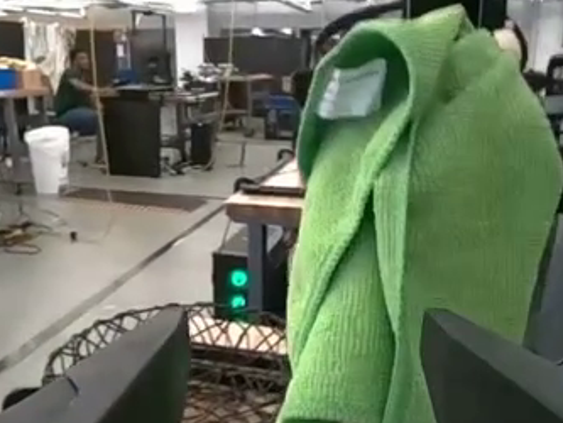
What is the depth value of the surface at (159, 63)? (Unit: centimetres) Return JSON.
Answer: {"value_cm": 584.7}
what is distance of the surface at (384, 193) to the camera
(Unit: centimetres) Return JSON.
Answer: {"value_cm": 17.6}
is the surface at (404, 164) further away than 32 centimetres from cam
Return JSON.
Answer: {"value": false}
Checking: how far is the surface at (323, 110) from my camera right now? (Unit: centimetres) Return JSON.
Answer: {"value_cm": 21.9}
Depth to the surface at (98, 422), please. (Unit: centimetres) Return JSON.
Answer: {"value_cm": 6.0}
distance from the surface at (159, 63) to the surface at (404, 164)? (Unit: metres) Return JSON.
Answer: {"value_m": 6.027}
